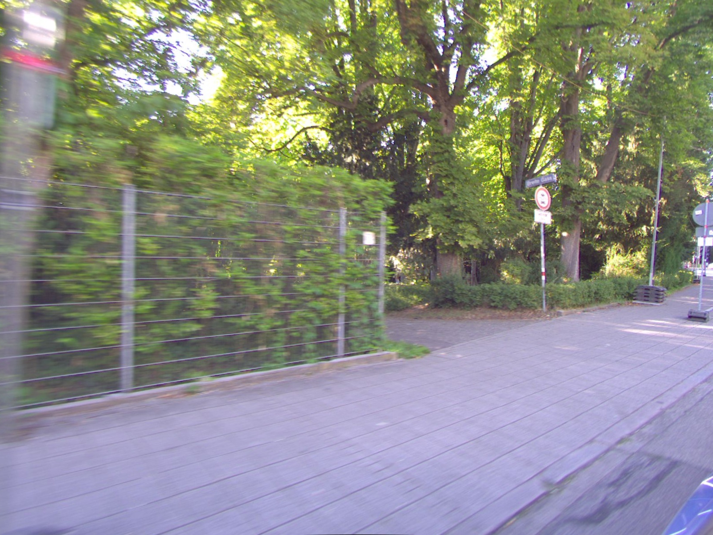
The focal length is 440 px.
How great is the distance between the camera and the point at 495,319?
10605mm

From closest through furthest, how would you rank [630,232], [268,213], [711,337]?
[268,213] < [711,337] < [630,232]

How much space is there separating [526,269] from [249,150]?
33.8 feet

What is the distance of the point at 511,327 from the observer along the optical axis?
9029 millimetres

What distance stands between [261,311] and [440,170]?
34.9 ft

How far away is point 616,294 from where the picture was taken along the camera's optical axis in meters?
14.6

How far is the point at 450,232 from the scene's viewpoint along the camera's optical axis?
14.4 m

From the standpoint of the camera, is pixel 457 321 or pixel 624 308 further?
pixel 624 308

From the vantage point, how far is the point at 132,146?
434 centimetres

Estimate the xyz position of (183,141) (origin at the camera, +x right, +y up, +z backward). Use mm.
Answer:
(-1789, 1253, -4589)

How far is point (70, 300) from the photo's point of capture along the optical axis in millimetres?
4006

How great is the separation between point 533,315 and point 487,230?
470 centimetres

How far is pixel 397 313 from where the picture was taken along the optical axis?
14097 millimetres

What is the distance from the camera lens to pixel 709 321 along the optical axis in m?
10.4

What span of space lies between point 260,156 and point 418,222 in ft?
47.0

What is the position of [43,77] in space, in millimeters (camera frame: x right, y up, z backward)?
(-1165, 683, -1657)

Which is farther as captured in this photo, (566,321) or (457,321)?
(457,321)

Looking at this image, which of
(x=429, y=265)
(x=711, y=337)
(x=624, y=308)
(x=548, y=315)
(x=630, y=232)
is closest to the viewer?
(x=711, y=337)

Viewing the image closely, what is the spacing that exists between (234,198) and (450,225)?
1039cm

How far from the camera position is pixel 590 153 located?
1987cm

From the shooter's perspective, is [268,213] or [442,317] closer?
[268,213]

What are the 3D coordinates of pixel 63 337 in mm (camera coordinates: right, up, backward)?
(-2525, -584, -3849)

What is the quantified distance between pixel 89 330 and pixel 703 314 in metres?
13.0
